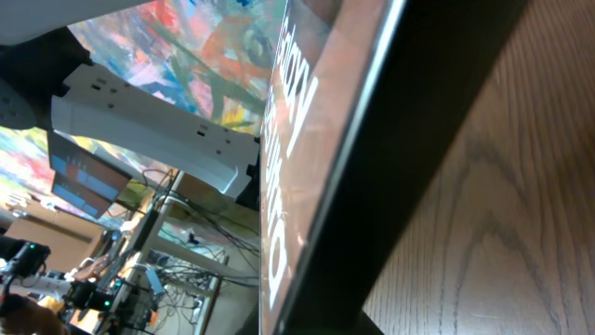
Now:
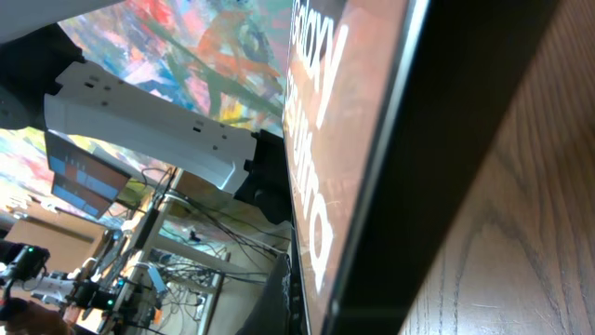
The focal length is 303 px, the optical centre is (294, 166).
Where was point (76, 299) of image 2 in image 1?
[73, 299]
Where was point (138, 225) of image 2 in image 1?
[138, 226]
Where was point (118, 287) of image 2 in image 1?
[115, 288]
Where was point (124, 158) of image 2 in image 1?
[125, 159]
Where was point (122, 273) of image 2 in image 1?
[119, 274]
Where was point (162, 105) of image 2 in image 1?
[166, 109]
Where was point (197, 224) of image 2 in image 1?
[196, 227]
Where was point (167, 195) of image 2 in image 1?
[167, 197]
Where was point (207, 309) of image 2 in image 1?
[204, 312]
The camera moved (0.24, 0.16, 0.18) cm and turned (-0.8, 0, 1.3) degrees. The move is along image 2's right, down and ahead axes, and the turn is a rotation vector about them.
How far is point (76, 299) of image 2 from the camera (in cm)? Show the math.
Match in image 1: (73, 299)
Lens distortion: small
With the camera's turn undone = (73, 299) rotated by (0.8, 0, -1.3) degrees = (77, 299)
Disparity in x = 77 - 76 = 1 px, too small to triangulate
Depth ~ 111.1 cm
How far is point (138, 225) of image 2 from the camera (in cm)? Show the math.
Match in image 1: (138, 226)
Lens distortion: small
With the camera's turn undone = (138, 226) rotated by (0.8, 0, -1.3) degrees = (140, 225)
Disparity in x = 140 - 138 = 2 px, too small to triangulate
Depth ~ 144.3 cm
